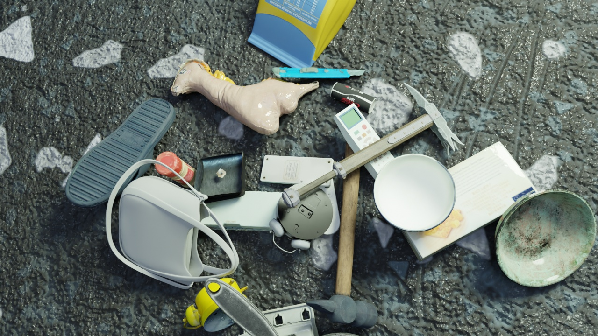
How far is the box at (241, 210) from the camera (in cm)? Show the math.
Edge pixels: (206, 204), (277, 205)
Physical size ≈ 12.8 cm
Size in the image = √((277 − 206)² + (205 − 204)²) = 71 px
Focal length ≈ 430 px
Distance from the camera = focal length × physical size / size in the image = 430 × 12.8 / 71 = 77.5 cm
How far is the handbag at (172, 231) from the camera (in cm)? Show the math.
Edge pixels: (118, 180), (232, 273)
Physical size ≈ 24.7 cm
Size in the image = √((232 − 118)² + (273 − 180)²) = 147 px
Distance from the camera = focal length × physical size / size in the image = 430 × 24.7 / 147 = 72.3 cm
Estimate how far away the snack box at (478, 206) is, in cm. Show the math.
Edge pixels: (403, 233), (519, 166)
Physical size ≈ 21.8 cm
Size in the image = √((519 − 403)² + (233 − 166)²) = 134 px
Distance from the camera = focal length × physical size / size in the image = 430 × 21.8 / 134 = 70.0 cm
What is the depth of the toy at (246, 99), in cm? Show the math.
Edge pixels: (172, 84), (296, 108)
Physical size ≈ 24.7 cm
Size in the image = √((296 − 172)² + (108 − 84)²) = 126 px
Distance from the camera = focal length × physical size / size in the image = 430 × 24.7 / 126 = 84.3 cm
